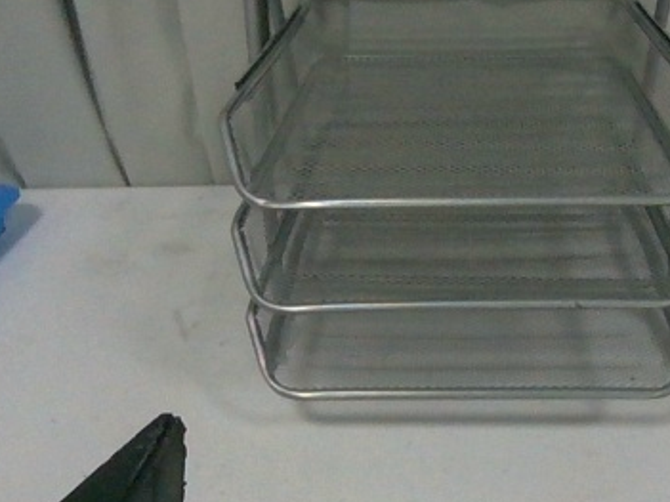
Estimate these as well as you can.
Of the spot at pixel (x=138, y=247) and the spot at pixel (x=241, y=430), which sits deeper in the scene? The spot at pixel (x=138, y=247), it's more distant.
I'd like the distance from the camera to the spot at pixel (x=651, y=292). About 45.7 centimetres.
Please tell me the depth of the spot at pixel (x=457, y=460) as seen from the camera. Close to 44.1 centimetres.
Please tell me the depth of the spot at pixel (x=495, y=483) as seen from the camera. I'd say 42.3 centimetres.
From the camera, how far is the spot at pixel (x=380, y=359)? Depth: 52.4 centimetres.
How far is the spot at pixel (x=564, y=62) from where the picture was taken? 66.3 centimetres or so.
